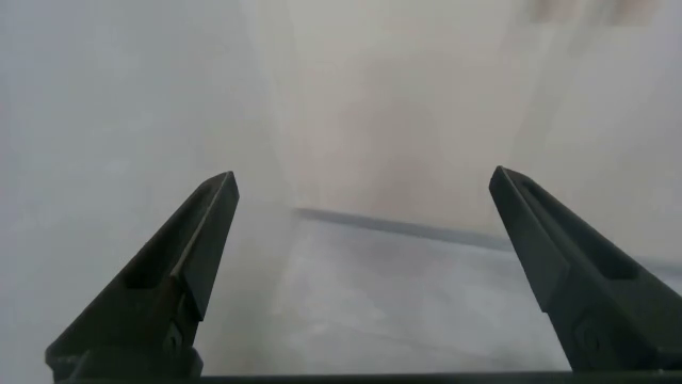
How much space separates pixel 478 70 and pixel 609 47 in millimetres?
148

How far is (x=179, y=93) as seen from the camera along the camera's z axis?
40.2cm

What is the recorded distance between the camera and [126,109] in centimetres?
33.9

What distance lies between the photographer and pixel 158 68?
36.8 cm

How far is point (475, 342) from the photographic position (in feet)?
2.29

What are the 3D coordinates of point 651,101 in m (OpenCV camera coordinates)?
(0.412, -0.123, 0.460)

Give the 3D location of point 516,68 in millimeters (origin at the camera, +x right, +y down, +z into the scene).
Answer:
(235, -168, 463)

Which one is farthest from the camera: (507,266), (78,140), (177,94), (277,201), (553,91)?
(507,266)

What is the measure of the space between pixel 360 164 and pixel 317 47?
0.23 m

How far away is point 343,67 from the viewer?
51.7 cm

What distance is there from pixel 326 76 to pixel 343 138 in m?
0.12

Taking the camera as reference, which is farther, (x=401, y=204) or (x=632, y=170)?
(x=401, y=204)

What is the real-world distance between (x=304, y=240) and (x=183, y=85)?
52.3 centimetres

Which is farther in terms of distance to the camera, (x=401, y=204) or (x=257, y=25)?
(x=401, y=204)

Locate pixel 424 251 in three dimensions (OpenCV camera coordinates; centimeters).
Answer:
(20.4, 13.5, 84.2)

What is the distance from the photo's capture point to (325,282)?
0.80 m

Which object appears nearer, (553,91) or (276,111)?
(553,91)

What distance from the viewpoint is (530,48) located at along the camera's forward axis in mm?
442

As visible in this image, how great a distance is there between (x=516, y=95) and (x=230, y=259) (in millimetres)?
488

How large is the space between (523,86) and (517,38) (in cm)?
7.1

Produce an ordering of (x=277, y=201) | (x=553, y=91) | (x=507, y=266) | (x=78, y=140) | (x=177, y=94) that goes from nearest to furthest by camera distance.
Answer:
1. (x=78, y=140)
2. (x=177, y=94)
3. (x=553, y=91)
4. (x=277, y=201)
5. (x=507, y=266)

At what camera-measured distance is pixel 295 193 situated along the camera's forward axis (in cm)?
75.7

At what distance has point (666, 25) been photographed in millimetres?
394
